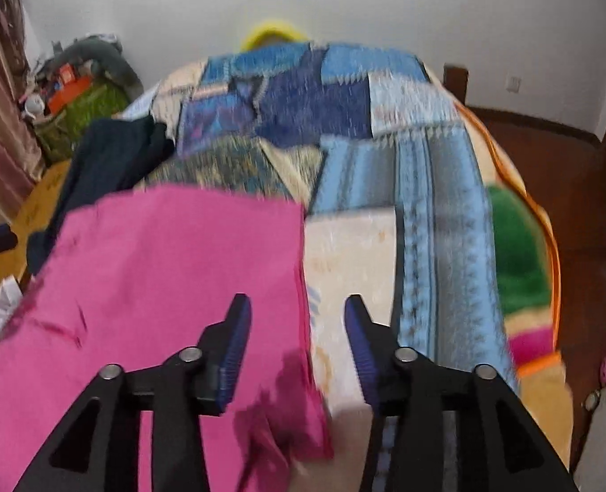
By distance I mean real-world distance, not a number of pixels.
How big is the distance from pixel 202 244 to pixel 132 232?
0.257 feet

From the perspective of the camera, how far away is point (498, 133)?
110.8 cm

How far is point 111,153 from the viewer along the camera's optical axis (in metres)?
0.363

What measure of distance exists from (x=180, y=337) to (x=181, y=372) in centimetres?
12.7

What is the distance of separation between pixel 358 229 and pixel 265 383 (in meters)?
0.153

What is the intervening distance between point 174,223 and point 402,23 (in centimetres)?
131.3

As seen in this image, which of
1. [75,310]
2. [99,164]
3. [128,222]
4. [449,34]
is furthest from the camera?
[449,34]

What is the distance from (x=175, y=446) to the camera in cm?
4.3

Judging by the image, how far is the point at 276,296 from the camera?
21.7 centimetres

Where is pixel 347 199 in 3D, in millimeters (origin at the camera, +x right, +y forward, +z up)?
(46, 283, 48)

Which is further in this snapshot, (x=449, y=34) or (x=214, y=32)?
(x=214, y=32)

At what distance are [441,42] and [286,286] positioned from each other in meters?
1.380

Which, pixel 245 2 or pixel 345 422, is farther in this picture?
pixel 245 2

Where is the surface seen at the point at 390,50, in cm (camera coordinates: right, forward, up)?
(19.2, 46.2, 41.7)

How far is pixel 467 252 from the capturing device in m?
0.200

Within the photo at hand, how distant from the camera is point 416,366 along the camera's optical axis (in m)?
0.069

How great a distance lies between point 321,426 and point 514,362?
0.131 m

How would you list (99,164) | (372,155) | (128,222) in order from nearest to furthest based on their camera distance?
(128,222), (372,155), (99,164)

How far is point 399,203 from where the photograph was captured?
0.807 feet

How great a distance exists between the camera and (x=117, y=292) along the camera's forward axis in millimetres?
188

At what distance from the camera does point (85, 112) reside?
101.1cm

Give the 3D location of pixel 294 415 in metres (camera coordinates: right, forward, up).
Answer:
(-0.005, 0.149, -0.106)

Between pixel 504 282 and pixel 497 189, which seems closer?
pixel 504 282
